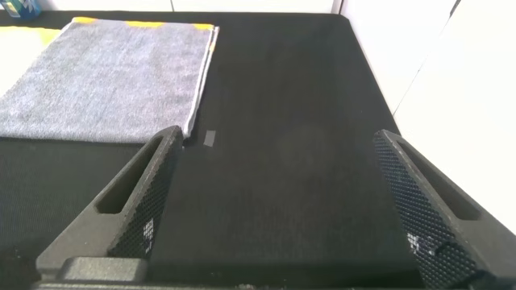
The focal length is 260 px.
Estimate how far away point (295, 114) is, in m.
0.432
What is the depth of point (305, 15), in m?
0.680
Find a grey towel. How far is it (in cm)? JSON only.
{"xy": [110, 85], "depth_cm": 45.9}
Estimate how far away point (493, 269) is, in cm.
6.4
